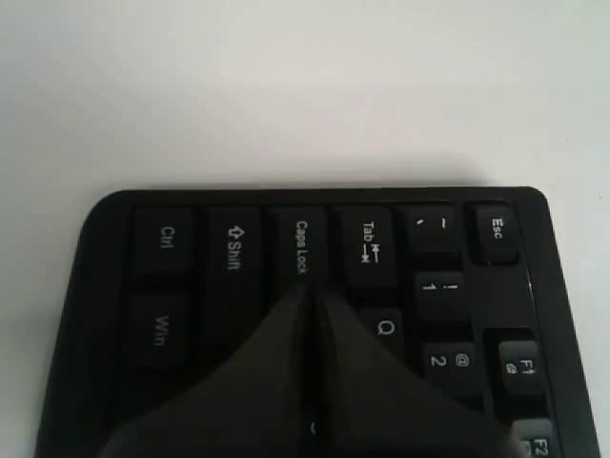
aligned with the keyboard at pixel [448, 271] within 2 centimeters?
No.
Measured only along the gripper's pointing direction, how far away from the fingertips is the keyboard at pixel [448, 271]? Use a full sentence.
Measured along the approach axis, the fingertips are short of the keyboard at pixel [448, 271] by 0.7 inches.
